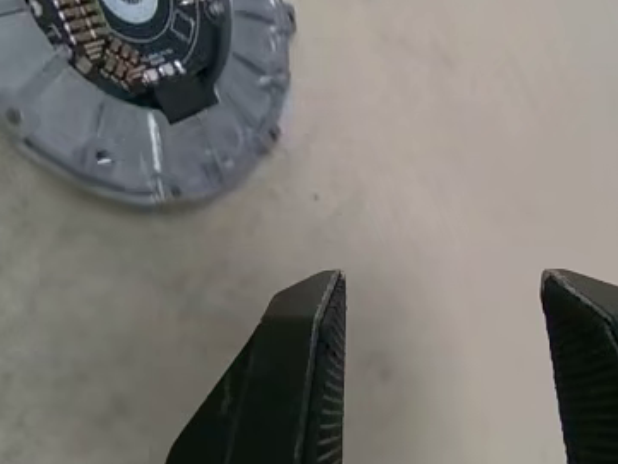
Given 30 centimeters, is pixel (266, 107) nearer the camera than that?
Yes.

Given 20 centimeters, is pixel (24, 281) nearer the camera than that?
Yes.

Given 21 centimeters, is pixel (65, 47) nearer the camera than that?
Yes.

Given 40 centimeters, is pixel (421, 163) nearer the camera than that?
Yes.

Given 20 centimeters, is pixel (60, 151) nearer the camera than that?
Yes.

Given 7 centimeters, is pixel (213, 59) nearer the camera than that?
No.

